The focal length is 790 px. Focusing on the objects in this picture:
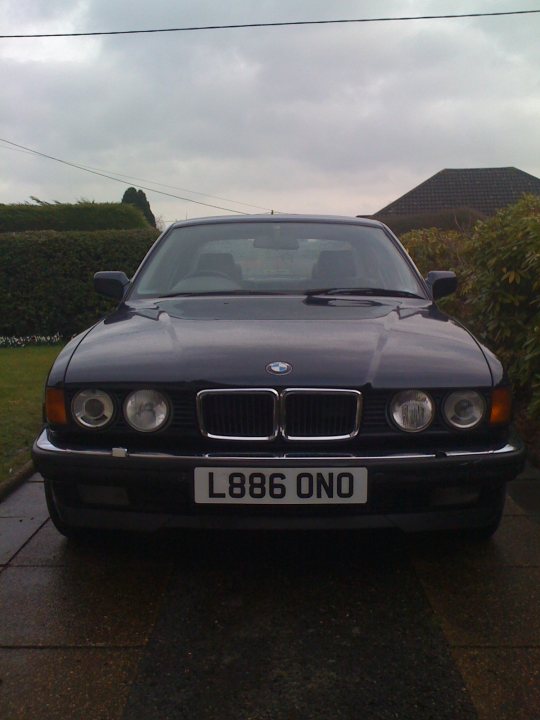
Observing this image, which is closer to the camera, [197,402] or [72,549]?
[197,402]

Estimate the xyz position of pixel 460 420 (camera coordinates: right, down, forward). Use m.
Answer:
(0.69, 0.22, 2.86)

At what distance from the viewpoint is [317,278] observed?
4.11m

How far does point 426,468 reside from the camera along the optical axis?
2754 millimetres

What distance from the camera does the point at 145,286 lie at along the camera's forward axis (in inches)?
164

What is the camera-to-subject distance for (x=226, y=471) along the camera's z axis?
2.71 meters

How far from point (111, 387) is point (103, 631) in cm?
83

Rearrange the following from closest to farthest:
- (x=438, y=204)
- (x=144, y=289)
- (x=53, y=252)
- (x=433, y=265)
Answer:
(x=144, y=289) < (x=433, y=265) < (x=53, y=252) < (x=438, y=204)

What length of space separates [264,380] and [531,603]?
1253mm

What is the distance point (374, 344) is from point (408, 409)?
337 millimetres

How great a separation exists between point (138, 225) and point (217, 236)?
13.6 meters

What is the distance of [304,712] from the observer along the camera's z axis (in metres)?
2.13

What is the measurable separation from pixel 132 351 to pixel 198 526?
71cm

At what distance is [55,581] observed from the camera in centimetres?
306

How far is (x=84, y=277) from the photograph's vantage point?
39.5 ft

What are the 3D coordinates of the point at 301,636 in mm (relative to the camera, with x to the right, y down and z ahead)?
(103, 902, 2582)

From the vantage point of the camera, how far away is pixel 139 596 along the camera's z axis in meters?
2.92

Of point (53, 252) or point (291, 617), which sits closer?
point (291, 617)

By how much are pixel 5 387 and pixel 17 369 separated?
4.52 ft

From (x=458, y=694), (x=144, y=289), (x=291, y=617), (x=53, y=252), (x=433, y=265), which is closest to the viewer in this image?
(x=458, y=694)

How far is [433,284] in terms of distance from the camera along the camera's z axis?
169 inches

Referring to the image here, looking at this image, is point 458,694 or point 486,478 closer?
point 458,694

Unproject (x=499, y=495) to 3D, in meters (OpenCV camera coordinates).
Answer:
(0.88, 0.52, 3.03)
